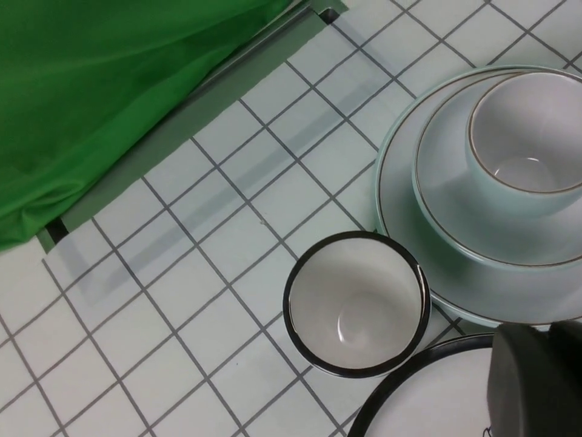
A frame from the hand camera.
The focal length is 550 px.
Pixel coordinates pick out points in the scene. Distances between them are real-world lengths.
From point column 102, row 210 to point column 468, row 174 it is 26.6 cm.
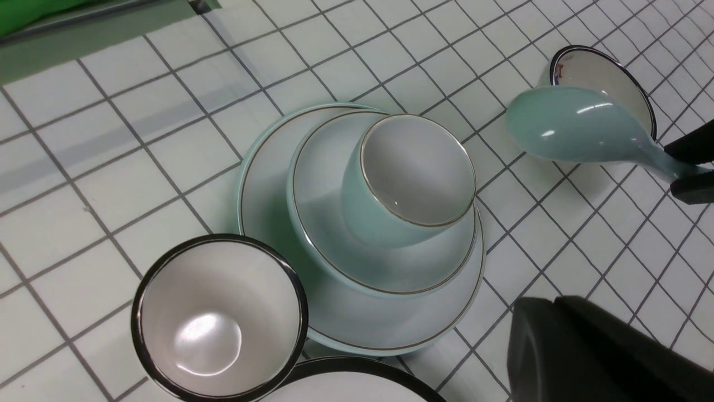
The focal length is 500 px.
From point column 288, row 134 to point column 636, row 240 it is 32.5 cm.
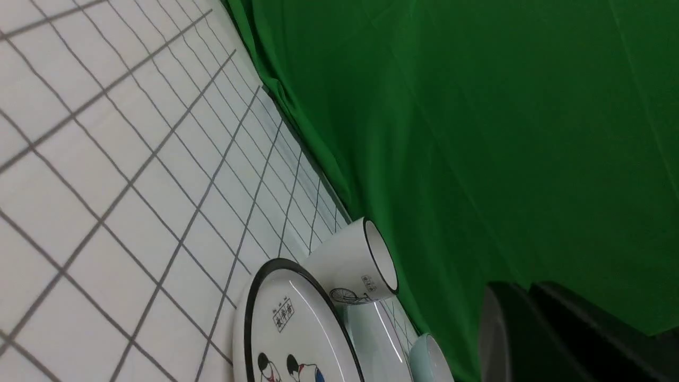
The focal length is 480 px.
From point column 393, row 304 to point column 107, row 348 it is 56.5 cm.
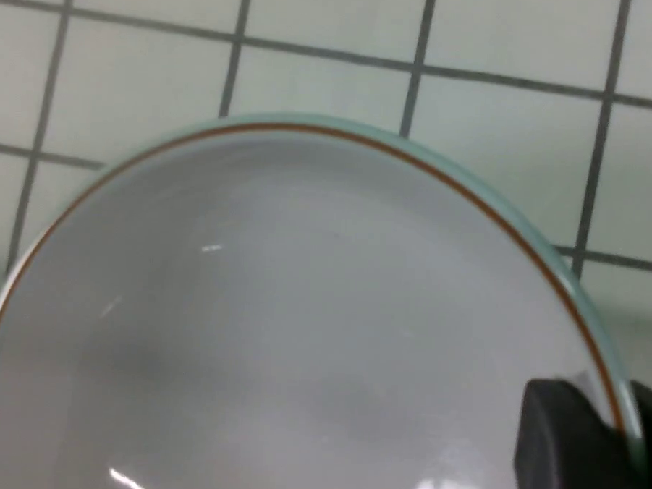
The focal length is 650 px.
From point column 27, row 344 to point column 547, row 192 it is 12.5 cm.
